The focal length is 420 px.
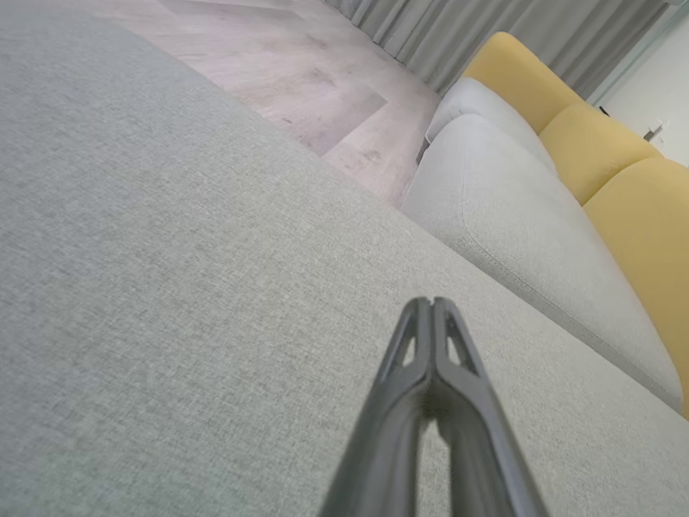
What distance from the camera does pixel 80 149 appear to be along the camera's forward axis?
239 millimetres

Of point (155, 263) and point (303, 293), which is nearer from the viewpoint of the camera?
point (155, 263)

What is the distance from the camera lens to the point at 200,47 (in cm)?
142.0

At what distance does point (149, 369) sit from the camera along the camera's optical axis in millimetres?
169

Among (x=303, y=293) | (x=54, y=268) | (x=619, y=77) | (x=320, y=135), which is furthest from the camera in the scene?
(x=619, y=77)

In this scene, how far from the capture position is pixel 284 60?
5.870 ft

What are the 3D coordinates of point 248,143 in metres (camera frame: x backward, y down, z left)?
(-0.344, -0.087, 0.071)

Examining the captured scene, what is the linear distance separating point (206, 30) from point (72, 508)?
5.482 ft

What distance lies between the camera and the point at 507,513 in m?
0.05

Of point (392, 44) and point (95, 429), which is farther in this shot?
point (392, 44)

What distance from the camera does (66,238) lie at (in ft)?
0.64

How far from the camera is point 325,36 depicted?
8.276 feet

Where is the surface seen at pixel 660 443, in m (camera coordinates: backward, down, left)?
(-0.333, 0.172, -0.289)

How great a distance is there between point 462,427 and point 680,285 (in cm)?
109.5

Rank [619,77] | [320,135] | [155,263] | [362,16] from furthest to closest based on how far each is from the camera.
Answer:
1. [362,16]
2. [619,77]
3. [320,135]
4. [155,263]

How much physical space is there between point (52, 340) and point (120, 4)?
1.47 metres

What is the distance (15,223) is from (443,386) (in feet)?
0.62

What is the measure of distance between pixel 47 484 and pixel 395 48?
148.01 inches

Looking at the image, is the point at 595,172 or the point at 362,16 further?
the point at 362,16

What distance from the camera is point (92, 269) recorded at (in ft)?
0.62

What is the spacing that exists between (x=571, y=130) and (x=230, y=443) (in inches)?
94.67

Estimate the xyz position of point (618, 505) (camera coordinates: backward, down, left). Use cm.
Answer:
(-23.7, 16.1, -17.6)

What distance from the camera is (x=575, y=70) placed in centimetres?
312.5
